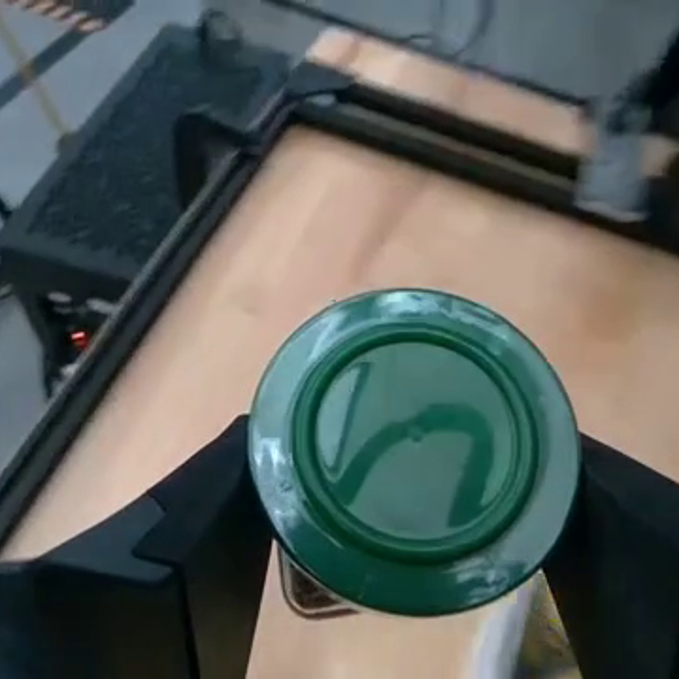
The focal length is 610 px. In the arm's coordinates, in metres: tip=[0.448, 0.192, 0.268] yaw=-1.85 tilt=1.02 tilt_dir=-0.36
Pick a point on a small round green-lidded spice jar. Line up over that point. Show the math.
Small round green-lidded spice jar: pixel (414, 447)
Spot straight below the gripper: (397, 452)
Error right in the image ≈ -0.003 m
Error up in the image ≈ -0.013 m
Image right, in the arm's axes = (cos(yaw), sin(yaw)) = (cos(-1.85), sin(-1.85)) = (-0.276, -0.961)
Image up, in the arm's axes = (-sin(yaw), cos(yaw)) = (0.961, -0.276)
Move = error right * image right + error up * image up = -0.003 * (-0.276, -0.961) + (-0.013) * (0.961, -0.276) = (-0.012, 0.006) m
New position = tip + move = (0.448, 0.192) + (-0.012, 0.006) = (0.436, 0.198) m
Length of the move = sqrt((-0.012)^2 + 0.006^2) = 0.013 m
Lined up before the move (within 0.02 m)? 0.013 < 0.02, so yes
